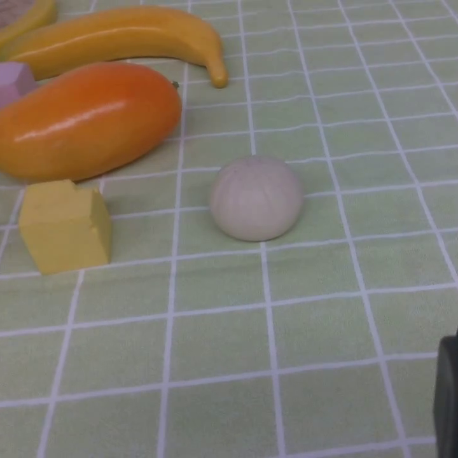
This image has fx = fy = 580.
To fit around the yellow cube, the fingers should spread 4.5 cm.
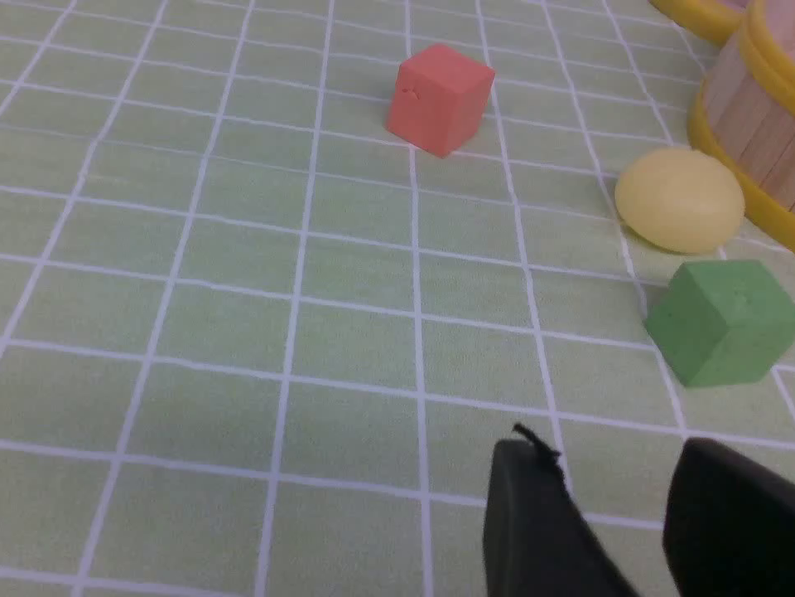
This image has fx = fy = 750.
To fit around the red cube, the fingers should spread 4.8 cm.
